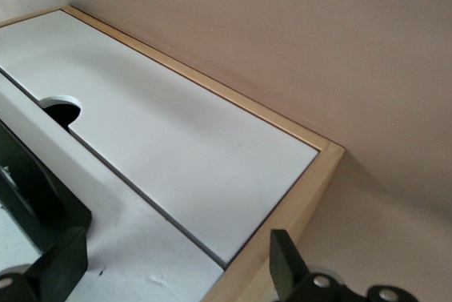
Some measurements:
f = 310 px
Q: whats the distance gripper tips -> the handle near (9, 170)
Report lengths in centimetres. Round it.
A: 9 cm
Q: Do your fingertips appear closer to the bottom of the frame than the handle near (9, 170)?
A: yes
